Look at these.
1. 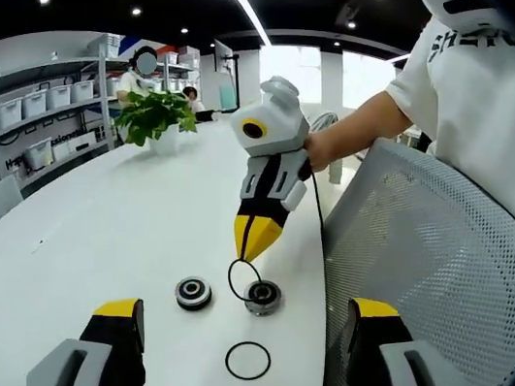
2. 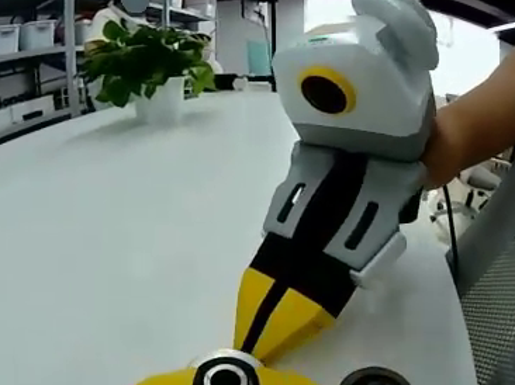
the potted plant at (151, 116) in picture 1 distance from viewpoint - 710 mm
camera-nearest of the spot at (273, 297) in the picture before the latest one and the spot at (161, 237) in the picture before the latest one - the spot at (273, 297) in the picture before the latest one
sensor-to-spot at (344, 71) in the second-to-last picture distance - 4537 mm
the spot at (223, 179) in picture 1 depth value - 554 mm
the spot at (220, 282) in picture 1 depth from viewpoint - 243 mm
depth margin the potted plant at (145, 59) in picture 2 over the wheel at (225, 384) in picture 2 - 555 mm
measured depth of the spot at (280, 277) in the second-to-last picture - 251 mm
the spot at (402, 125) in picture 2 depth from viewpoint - 120 mm
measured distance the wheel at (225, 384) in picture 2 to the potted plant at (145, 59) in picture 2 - 748 mm
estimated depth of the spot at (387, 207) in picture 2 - 133 mm
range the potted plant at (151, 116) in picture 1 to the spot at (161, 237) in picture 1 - 609 mm
